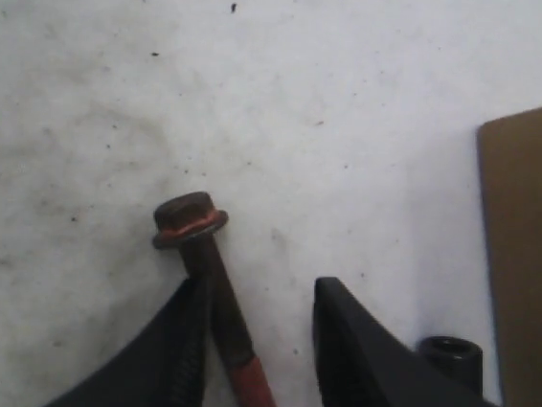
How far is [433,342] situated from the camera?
0.149m

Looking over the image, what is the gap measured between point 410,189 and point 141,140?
85 millimetres

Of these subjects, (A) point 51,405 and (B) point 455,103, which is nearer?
(A) point 51,405

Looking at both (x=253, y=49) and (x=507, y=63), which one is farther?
(x=507, y=63)

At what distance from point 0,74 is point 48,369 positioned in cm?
7.5

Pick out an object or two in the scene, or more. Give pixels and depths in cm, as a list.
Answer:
- rusty bolt [207,261]: 12.3 cm

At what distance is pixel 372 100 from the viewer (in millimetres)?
147

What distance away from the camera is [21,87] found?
0.117 metres

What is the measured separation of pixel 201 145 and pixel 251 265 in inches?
1.48

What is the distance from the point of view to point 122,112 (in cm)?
12.4

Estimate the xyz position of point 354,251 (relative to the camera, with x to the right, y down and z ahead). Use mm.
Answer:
(26, 15, 148)

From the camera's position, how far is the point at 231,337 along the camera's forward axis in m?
0.127

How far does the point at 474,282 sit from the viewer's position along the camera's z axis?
0.162 metres

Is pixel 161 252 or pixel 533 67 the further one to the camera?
pixel 533 67

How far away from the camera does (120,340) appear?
0.127 meters

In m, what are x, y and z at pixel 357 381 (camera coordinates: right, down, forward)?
(0.015, 0.030, 0.082)

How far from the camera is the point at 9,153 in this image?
117 mm

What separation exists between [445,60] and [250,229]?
8.6cm
